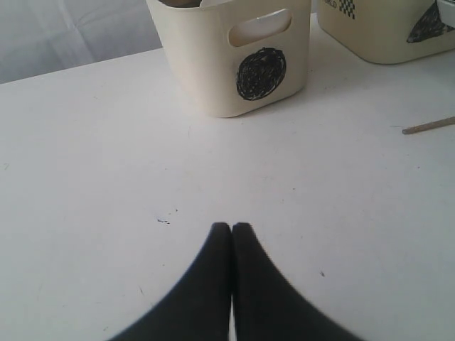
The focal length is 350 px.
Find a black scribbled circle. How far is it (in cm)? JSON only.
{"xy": [261, 72], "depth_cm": 43.0}
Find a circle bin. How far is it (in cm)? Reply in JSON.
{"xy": [232, 77], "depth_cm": 42.0}
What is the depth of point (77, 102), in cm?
58.5
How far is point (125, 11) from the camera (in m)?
0.707
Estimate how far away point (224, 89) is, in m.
0.429
